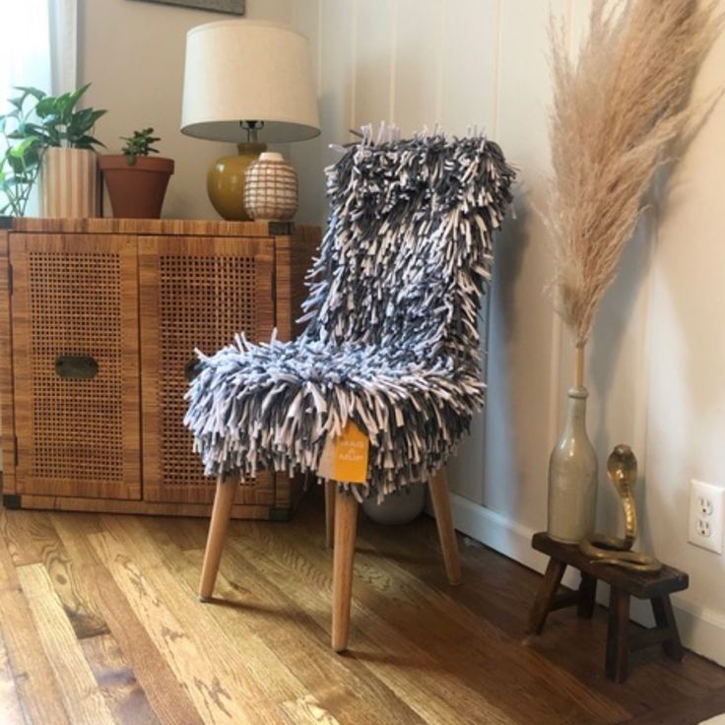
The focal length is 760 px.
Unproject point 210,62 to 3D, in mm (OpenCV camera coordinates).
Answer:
(-359, -707, 1803)

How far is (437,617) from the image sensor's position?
1.31 m

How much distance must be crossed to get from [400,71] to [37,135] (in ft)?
2.89

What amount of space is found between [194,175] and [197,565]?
1212mm

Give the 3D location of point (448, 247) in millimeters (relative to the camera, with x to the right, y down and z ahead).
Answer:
(155, -206, 1373)

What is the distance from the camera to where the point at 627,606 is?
1.11m

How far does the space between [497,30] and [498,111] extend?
0.16 m

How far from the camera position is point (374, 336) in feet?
4.98

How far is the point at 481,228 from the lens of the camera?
4.45ft

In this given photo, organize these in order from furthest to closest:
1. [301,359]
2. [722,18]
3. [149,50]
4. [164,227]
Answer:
[149,50] > [164,227] > [301,359] > [722,18]

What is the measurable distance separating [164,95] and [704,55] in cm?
154

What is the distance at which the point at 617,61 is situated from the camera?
1110 mm

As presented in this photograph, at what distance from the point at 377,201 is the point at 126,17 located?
1.11m

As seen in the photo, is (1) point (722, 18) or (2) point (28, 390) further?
(2) point (28, 390)

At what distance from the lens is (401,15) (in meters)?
1.84

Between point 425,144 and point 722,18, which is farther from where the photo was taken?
point 425,144

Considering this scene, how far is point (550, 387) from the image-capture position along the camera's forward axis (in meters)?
1.46

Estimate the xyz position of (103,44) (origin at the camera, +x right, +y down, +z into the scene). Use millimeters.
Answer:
(-711, -874, 2104)

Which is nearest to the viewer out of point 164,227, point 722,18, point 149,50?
point 722,18

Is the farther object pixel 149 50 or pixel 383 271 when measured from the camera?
pixel 149 50

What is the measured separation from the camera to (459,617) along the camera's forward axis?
1313mm

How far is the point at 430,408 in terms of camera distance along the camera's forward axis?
1183 mm

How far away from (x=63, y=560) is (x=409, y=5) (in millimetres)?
1451
